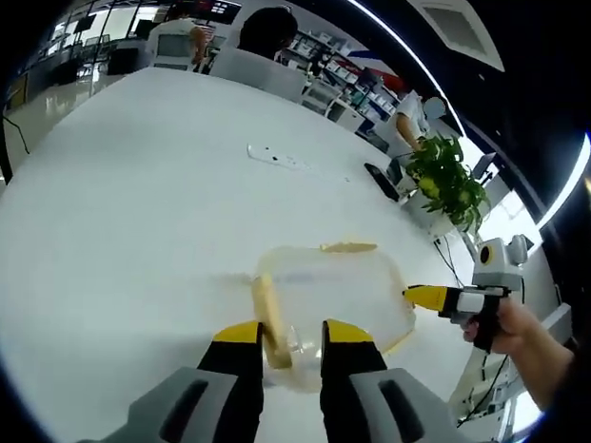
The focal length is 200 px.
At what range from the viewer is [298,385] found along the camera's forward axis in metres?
0.141

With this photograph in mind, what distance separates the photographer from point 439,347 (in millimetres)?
277

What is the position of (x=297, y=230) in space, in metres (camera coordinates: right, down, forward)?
(0.003, 0.012, 0.279)

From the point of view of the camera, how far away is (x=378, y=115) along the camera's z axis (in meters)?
4.714

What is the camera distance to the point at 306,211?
0.318 m

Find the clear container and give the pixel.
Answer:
(330, 298)

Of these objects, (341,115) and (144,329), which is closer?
(144,329)

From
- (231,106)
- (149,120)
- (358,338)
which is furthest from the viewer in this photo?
(231,106)

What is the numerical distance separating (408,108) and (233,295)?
168.3 cm

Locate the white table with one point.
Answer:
(116, 215)

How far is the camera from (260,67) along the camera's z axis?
695 mm

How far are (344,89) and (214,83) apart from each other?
13.651 feet

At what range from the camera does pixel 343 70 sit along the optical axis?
392.3 cm

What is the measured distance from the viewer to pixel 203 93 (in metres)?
0.446

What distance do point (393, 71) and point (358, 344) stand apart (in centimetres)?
630.7

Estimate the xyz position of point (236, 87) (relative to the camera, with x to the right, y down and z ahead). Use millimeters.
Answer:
(-216, -500, 605)

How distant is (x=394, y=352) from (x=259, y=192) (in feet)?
1.021

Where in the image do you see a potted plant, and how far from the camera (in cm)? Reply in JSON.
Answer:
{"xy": [448, 190], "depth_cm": 50.1}

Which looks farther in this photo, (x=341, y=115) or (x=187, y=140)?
(x=341, y=115)

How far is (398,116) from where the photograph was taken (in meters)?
1.243
